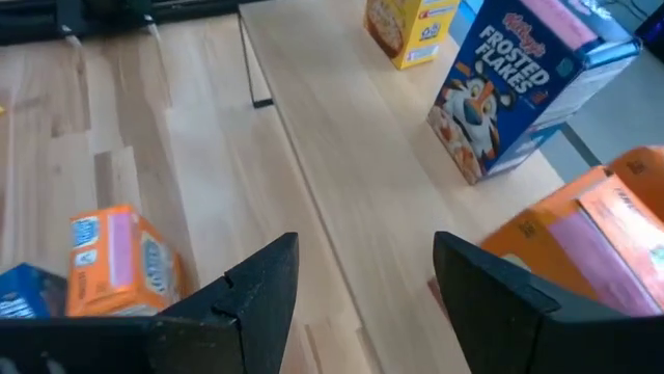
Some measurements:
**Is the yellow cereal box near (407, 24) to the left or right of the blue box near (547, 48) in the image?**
left

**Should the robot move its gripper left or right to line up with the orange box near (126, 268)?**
left

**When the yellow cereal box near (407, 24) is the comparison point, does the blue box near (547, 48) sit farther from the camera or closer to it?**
closer

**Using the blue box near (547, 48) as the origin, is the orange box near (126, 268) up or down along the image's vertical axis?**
down

